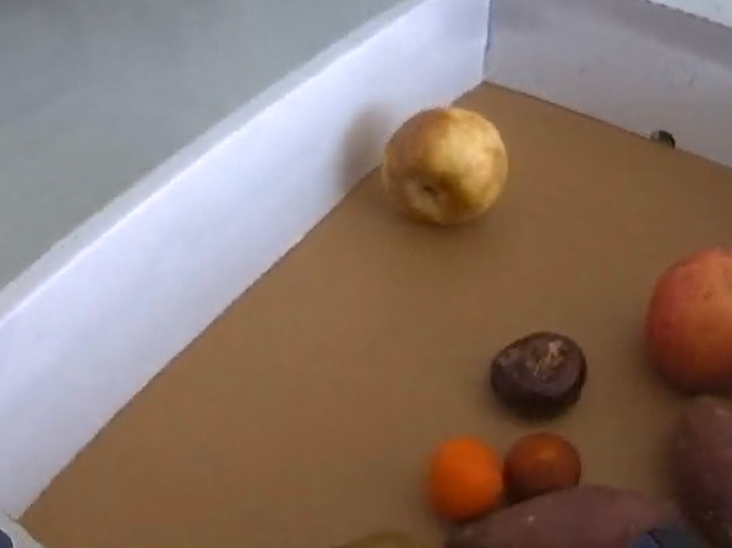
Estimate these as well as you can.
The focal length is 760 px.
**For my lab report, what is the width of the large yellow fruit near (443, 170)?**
0.068 meters

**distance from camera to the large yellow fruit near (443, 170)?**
0.384 meters

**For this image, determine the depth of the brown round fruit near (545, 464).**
0.279 meters

